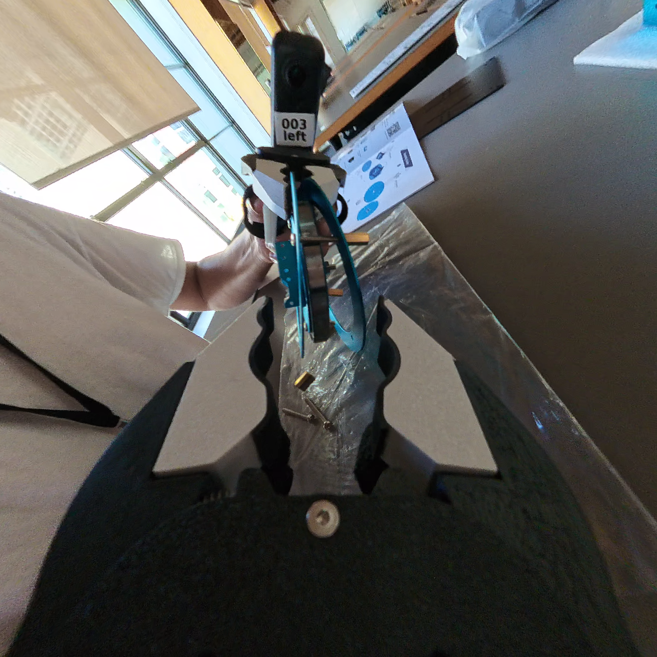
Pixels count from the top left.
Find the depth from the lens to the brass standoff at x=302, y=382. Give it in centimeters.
22.7 centimeters.
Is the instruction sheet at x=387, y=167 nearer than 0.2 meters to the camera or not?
Nope.
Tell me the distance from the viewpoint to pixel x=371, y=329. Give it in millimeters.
222 millimeters.
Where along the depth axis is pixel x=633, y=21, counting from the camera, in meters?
0.239 meters.
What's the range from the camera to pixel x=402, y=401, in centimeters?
7.7 centimeters.
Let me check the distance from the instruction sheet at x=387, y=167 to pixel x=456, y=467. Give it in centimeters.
43.2 centimeters.
